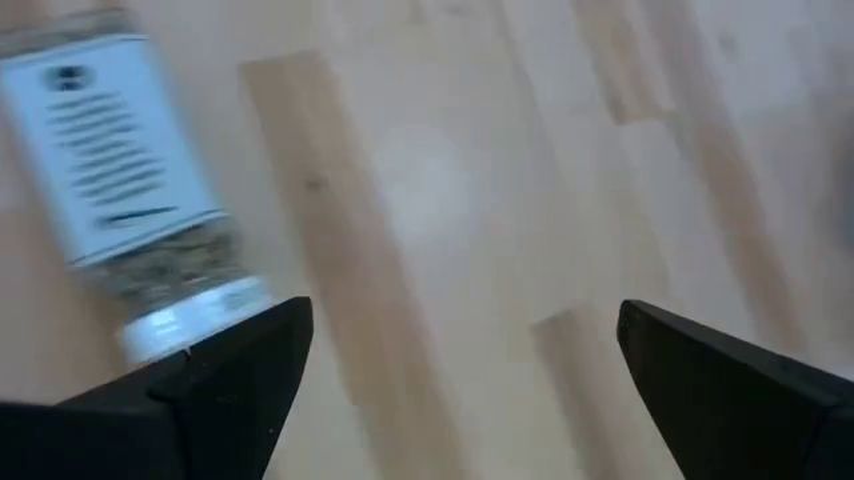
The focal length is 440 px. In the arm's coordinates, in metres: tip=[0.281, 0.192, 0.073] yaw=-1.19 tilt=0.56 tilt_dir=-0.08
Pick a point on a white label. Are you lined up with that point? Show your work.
White label: at (114, 162)
Where the gripper would land: (398, 310)
Offset right in the image: about -0.097 m
Offset up in the image: about 0.045 m
Image right, in the arm's axes = (cos(yaw), sin(yaw)) = (cos(-1.19), sin(-1.19)) = (0.372, -0.928)
Image up, in the arm's axes = (-sin(yaw), cos(yaw)) = (0.928, 0.372)
Move = offset right * image right + offset up * image up = -0.097 * (0.372, -0.928) + 0.045 * (0.928, 0.372) = (0.006, 0.107) m
Goal = tip + move = (0.281, 0.192) + (0.006, 0.107) = (0.287, 0.299) m
Length of the move = sqrt(0.006^2 + 0.107^2) = 0.107 m
Lined up (within 0.02 m)? 0.107 >= 0.02, so no
